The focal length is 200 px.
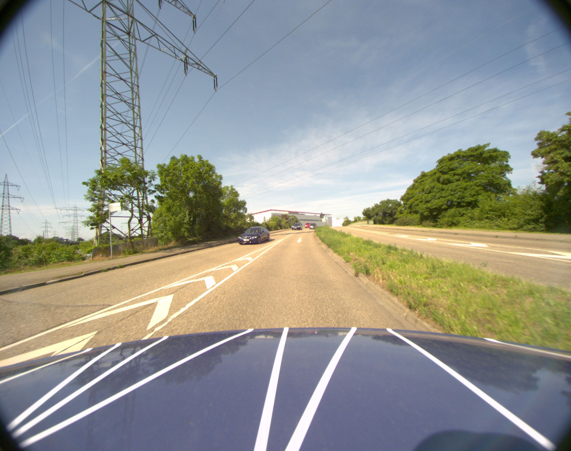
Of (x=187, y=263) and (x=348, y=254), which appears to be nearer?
(x=348, y=254)

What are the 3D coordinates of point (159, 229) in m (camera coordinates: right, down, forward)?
(-15.24, 0.21, 23.99)

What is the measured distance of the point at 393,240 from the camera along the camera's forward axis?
42.8ft

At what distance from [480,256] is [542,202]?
13177 mm

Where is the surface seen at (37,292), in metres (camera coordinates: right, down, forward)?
(-8.05, 2.07, 6.48)

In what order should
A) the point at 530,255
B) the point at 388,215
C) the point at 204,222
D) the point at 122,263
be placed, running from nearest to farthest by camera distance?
the point at 530,255, the point at 122,263, the point at 204,222, the point at 388,215

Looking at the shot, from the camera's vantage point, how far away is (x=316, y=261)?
8.77 meters

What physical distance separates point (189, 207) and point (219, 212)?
2697 millimetres

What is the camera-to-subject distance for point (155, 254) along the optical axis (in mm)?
13367

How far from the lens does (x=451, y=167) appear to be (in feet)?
90.4

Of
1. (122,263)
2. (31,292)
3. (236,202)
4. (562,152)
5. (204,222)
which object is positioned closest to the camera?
(31,292)

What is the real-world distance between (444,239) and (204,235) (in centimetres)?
2002

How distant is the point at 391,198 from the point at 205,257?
4767cm

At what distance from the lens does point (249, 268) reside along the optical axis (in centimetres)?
811

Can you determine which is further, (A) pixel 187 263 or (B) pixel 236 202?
(B) pixel 236 202

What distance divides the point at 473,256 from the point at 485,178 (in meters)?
23.4

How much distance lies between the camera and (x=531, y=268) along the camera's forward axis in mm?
5603

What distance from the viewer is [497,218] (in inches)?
694

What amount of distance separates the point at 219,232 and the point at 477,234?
76.4 ft

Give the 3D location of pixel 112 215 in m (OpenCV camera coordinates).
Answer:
(-11.57, -0.84, 13.34)

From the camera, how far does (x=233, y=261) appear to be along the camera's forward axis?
1010 centimetres

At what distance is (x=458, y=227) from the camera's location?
20.3 metres
